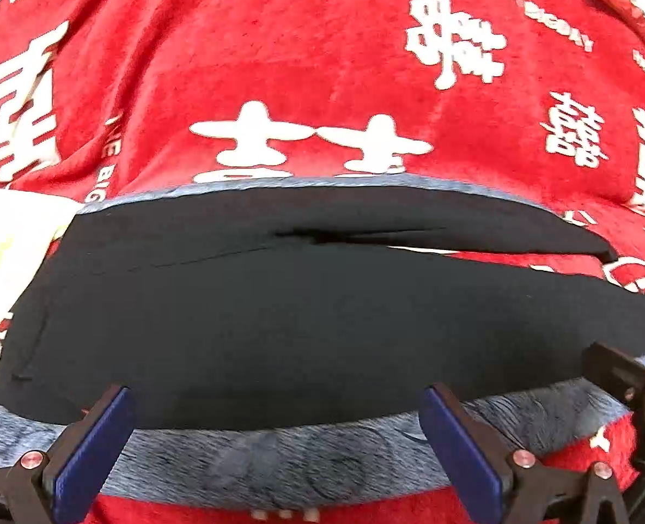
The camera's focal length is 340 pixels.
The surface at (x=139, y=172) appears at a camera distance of 18.3 in.
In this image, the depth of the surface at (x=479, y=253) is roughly 12.3 in.
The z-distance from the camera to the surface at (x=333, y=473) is 6.2 in.
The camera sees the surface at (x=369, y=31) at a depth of 16.5 in.
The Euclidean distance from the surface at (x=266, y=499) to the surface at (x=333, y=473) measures 1.6 in.
